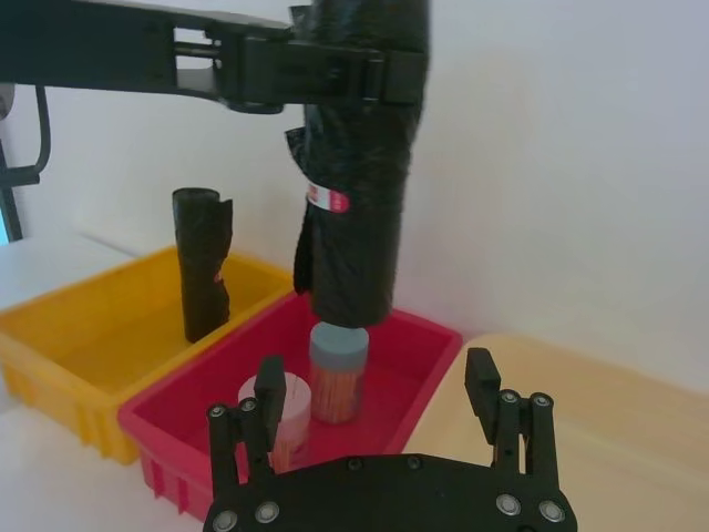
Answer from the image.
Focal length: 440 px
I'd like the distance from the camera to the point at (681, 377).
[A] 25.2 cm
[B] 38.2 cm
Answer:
B
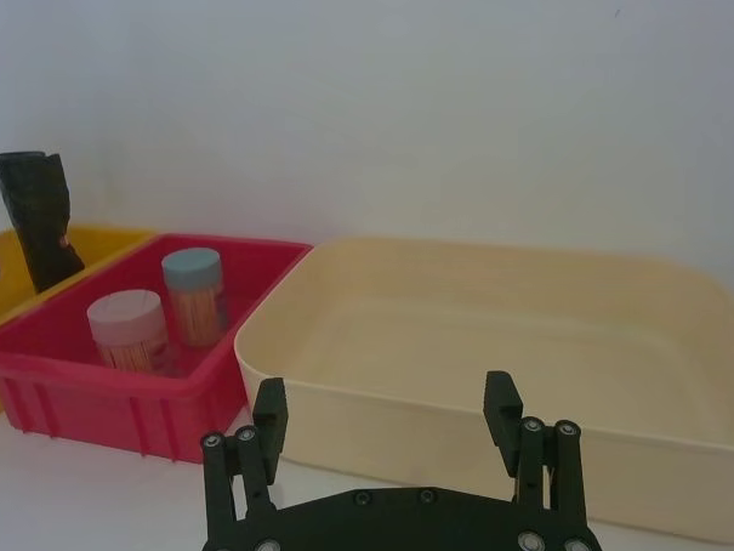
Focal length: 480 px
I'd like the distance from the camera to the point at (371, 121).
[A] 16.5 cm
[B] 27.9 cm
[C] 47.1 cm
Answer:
C
